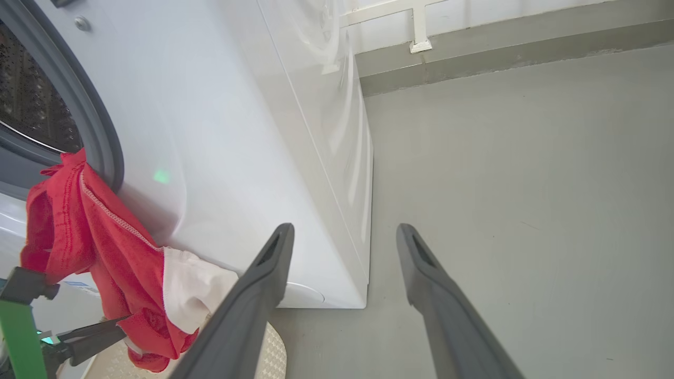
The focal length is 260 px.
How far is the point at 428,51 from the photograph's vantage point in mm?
916

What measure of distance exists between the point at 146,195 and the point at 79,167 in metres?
0.08

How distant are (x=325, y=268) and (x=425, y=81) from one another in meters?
0.85

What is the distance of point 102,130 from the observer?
212 millimetres

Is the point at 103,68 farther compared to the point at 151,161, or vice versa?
the point at 151,161

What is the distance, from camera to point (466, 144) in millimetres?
638

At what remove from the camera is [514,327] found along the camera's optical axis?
36.2 cm

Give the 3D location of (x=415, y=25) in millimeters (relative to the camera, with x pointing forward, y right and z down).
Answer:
(891, 276, -666)

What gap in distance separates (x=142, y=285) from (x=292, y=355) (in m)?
0.25

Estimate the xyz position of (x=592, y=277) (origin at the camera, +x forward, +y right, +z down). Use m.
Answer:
(0.371, 0.384, 0.098)

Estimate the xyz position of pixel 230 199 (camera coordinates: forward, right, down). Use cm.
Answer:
(23.3, -9.6, -1.2)

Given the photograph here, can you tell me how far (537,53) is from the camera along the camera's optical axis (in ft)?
2.54

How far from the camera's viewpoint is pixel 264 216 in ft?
0.81

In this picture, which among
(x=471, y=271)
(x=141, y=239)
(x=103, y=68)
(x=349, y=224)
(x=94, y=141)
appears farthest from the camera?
(x=471, y=271)

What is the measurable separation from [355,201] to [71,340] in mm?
367

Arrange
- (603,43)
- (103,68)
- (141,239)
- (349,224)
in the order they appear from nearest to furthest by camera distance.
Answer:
(103,68) → (141,239) → (349,224) → (603,43)

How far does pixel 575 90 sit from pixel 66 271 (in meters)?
1.08

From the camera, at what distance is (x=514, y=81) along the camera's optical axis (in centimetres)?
76.2

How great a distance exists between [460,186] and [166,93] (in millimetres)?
550

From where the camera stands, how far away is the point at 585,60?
0.73 metres

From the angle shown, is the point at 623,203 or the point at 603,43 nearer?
the point at 623,203

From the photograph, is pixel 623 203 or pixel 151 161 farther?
pixel 623 203

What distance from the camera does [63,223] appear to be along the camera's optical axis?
0.859ft
